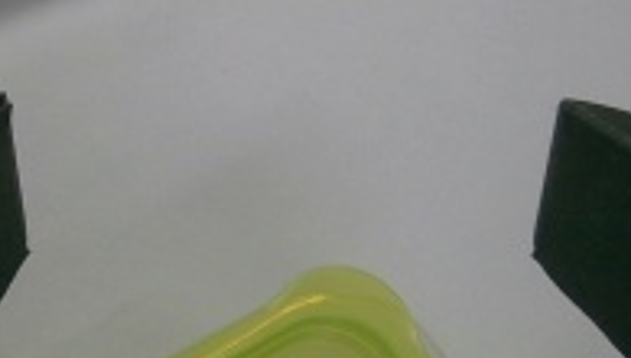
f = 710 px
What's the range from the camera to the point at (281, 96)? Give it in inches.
9.5 inches
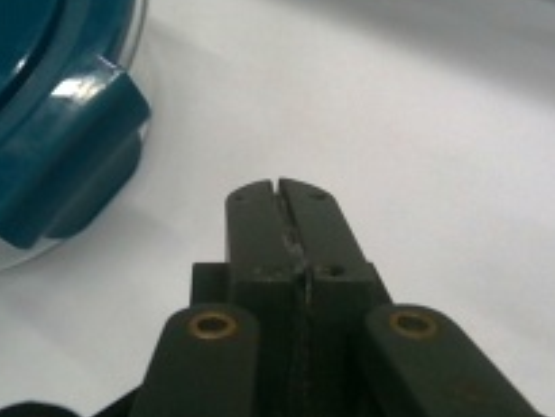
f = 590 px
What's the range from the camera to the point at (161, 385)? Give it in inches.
2.4 inches
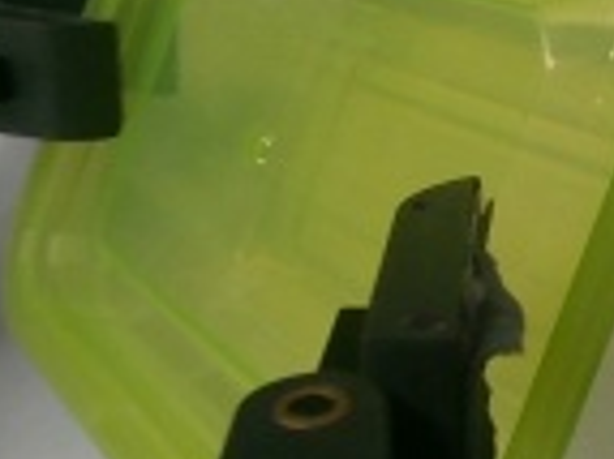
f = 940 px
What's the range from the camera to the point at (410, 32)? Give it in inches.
6.7 inches
